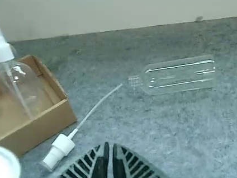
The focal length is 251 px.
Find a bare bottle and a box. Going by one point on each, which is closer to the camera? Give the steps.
Bare bottle: pixel (178, 75), depth ≈ 36.0 cm
Box: pixel (28, 128), depth ≈ 30.0 cm
Depths: 30.0 < 36.0
Closer: box
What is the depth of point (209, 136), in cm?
27.8
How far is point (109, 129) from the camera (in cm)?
31.7
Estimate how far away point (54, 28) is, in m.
0.51
